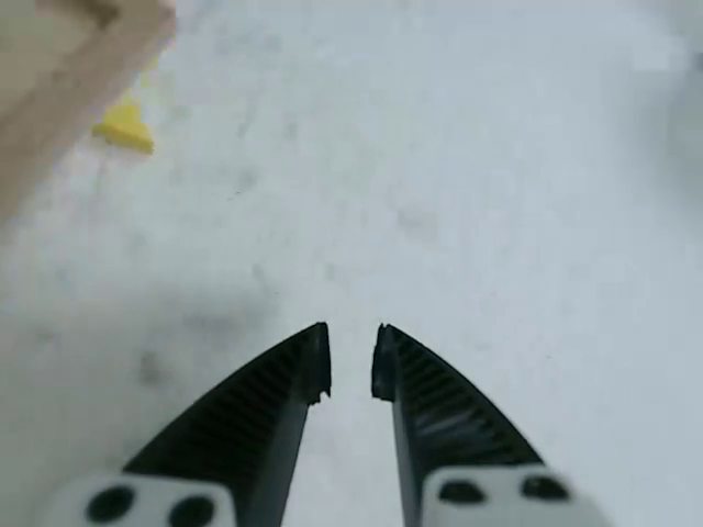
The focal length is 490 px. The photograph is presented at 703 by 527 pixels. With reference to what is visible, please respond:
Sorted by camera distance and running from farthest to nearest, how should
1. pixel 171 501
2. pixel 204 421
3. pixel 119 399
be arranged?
1. pixel 119 399
2. pixel 204 421
3. pixel 171 501

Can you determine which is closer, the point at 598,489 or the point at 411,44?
the point at 598,489

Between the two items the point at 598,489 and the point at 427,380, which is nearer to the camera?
the point at 427,380

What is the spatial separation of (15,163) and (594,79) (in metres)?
0.256

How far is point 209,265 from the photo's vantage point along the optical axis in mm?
162

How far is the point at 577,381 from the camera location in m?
0.192

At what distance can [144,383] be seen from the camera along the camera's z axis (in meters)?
0.144

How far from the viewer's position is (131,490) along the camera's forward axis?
2.91 inches

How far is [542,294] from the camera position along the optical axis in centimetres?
20.0

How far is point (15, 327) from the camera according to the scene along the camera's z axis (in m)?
0.138

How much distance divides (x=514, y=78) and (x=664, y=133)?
90mm

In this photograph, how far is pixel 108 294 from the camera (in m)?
0.148

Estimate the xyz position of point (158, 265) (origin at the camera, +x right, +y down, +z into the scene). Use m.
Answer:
(-0.064, 0.000, 0.156)

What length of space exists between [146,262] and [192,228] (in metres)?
0.018

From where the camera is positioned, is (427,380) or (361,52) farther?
(361,52)

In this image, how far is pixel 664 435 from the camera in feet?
0.644

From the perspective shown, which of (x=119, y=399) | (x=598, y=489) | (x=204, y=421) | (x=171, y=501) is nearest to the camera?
(x=171, y=501)

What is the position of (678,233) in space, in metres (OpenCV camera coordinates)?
(0.150, -0.015, 0.237)

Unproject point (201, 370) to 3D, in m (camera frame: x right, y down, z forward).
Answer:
(-0.049, 0.032, 0.150)

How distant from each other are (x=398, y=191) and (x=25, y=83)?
12.9cm

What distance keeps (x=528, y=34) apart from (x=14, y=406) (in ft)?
0.864

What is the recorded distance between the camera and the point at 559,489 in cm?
7.6

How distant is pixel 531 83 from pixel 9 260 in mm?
224
